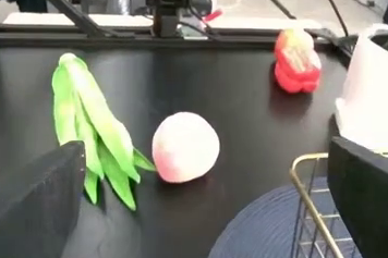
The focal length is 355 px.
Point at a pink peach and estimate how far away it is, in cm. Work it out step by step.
Position in the image: (186, 147)
Opposite edges: (151, 157), (217, 135)
Size in pixels = √((217 − 151)² + (157 − 135)²) = 70 px
Actual size ≈ 7.7 cm
Distance = focal length × actual size ÷ size in pixels = 355 × 7.7 ÷ 70 = 39.0 cm
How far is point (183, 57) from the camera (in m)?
0.686
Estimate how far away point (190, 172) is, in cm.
38.7
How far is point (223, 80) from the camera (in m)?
0.616
